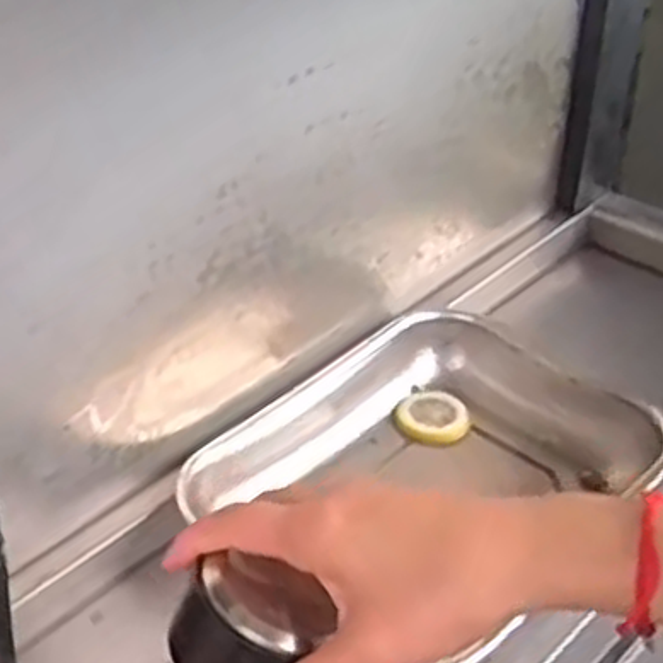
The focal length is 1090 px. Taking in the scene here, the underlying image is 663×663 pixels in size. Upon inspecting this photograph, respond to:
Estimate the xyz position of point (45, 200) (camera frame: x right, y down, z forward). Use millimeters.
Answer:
(-147, -67, 545)

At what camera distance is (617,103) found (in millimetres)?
932

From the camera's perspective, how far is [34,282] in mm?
552

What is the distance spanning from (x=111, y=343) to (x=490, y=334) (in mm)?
311

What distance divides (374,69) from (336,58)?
40mm

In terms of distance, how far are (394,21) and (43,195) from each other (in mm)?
266

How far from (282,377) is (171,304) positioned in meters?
0.143

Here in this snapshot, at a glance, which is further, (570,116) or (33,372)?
(570,116)

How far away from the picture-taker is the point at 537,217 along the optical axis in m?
0.952

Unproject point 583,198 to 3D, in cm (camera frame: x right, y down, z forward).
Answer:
(21.5, -11.5, 96.3)

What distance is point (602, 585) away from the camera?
387 millimetres

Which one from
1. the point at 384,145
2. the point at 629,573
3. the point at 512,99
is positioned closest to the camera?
the point at 629,573

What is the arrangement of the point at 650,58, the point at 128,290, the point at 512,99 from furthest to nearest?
the point at 650,58
the point at 512,99
the point at 128,290

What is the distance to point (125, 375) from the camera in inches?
24.52

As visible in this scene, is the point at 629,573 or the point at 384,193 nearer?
the point at 629,573

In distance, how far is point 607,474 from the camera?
2.494 feet

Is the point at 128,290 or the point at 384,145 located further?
the point at 384,145

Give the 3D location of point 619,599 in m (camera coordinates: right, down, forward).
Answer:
(0.096, 0.089, 0.386)

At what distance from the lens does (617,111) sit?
93.4 cm

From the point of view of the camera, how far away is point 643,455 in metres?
0.748

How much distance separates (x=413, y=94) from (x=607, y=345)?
373 millimetres

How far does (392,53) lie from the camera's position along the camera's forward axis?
0.695 meters

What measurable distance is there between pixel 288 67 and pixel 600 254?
0.445 meters
